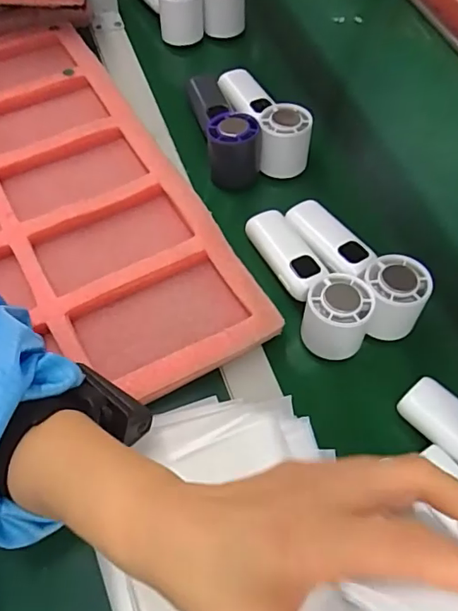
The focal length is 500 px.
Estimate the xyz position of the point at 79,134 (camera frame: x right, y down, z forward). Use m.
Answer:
(-0.156, -0.175, 0.504)

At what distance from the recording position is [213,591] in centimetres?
21.3

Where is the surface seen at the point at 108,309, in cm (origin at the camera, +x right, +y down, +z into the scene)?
(-10.9, 0.3, 44.2)

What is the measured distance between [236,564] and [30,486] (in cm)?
13.6

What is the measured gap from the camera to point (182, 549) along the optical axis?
8.81 inches

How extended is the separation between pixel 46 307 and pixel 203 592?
27.8cm

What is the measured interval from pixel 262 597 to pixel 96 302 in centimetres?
28.8

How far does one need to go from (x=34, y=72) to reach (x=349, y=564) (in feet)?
1.896

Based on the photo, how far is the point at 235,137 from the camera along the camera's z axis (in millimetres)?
486

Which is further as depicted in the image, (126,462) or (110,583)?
(110,583)

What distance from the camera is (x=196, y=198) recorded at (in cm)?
47.9

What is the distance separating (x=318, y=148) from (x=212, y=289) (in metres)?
0.232

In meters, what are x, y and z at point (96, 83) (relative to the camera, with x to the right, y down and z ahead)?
(-0.153, -0.251, 0.556)

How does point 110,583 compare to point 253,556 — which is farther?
point 110,583

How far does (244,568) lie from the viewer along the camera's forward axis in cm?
20.8

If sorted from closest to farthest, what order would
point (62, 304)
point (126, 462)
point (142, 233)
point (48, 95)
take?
point (126, 462) → point (62, 304) → point (142, 233) → point (48, 95)

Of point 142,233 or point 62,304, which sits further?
point 142,233

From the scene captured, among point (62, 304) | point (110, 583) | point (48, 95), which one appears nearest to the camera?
point (110, 583)

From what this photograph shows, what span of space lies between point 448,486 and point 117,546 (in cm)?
15.5

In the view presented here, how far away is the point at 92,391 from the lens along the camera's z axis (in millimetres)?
346

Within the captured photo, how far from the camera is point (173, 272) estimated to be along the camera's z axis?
1.491 feet

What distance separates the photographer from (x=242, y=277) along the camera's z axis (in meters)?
0.450

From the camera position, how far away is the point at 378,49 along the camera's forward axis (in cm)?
67.9
